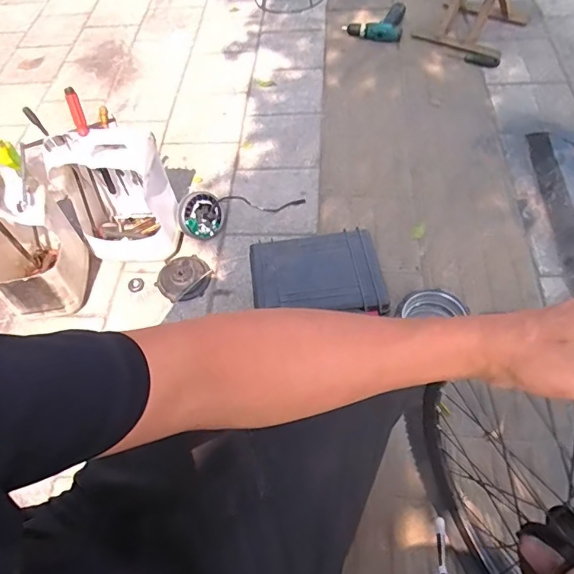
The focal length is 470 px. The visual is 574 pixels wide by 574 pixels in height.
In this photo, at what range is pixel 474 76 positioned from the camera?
4.883ft

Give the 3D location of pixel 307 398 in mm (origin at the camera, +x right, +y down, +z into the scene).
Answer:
(15, 85, 362)

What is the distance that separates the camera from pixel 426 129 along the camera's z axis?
141.8 cm

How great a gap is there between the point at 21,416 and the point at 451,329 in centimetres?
29.2

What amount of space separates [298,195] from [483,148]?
1.747 feet

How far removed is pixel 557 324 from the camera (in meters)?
0.348

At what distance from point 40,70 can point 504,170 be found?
1.594 meters

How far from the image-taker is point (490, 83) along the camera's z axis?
1.460m

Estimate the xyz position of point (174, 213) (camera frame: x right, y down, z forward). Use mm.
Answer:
(-281, -183, 1163)

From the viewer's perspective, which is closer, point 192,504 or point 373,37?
point 192,504

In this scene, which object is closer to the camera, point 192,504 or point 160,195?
point 192,504

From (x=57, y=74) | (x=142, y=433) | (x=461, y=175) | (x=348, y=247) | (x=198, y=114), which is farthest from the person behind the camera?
(x=57, y=74)

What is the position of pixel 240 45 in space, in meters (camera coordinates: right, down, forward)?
(-0.169, -0.867, 1.695)

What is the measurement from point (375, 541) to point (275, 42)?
5.180 feet

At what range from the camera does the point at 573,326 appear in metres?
0.344

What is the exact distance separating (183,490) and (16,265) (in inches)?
37.23

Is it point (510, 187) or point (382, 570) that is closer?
point (382, 570)

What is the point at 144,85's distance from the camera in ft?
5.170

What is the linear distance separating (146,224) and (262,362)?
93.1 cm

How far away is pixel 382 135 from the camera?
4.629 ft

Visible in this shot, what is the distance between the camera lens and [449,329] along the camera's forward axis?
0.360 metres

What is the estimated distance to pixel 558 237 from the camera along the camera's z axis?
112.4 centimetres

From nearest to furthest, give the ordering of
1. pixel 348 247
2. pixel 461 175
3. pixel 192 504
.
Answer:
pixel 192 504, pixel 348 247, pixel 461 175
